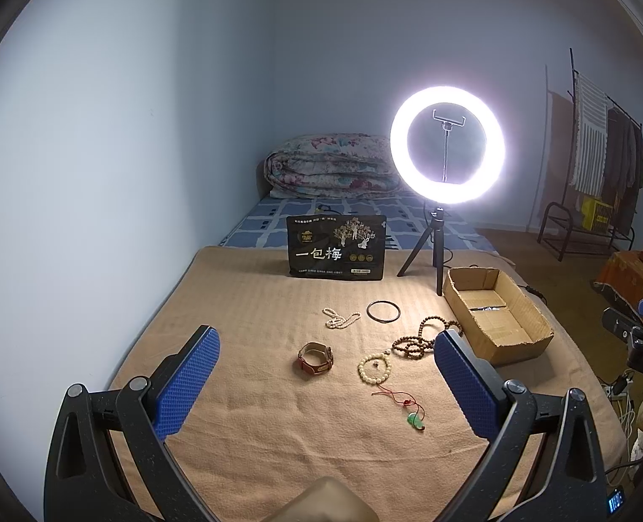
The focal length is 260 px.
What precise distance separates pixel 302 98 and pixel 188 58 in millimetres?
1041

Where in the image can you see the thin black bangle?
[383,311]

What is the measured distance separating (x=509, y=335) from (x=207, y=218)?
90.4 centimetres

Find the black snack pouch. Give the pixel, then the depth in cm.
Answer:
[336,249], 64.4 cm

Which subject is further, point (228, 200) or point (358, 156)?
point (358, 156)

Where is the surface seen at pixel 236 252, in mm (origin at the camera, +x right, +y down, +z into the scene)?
(-262, -27, 771)

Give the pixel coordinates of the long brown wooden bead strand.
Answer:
(416,342)

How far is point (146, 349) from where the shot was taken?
0.415 meters

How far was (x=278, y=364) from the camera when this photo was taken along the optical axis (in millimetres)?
425

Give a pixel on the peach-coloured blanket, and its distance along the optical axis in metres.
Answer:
(281,445), 0.295 metres

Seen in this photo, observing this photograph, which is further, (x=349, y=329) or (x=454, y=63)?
(x=454, y=63)

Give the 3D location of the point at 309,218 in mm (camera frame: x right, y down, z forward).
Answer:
(-29, -102, 621)

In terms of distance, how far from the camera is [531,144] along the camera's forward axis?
1457 millimetres

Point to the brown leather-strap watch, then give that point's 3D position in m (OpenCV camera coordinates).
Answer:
(316,360), at (-0.009, 0.175, 0.436)

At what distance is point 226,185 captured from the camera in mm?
901

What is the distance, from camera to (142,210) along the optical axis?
46.4 cm

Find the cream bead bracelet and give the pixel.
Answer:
(376, 368)

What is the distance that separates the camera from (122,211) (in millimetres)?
399

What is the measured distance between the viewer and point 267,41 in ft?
3.463

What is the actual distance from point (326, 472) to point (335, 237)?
1.658 feet

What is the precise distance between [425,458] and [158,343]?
518mm

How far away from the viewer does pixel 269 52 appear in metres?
1.114

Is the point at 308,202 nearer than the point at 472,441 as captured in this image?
No
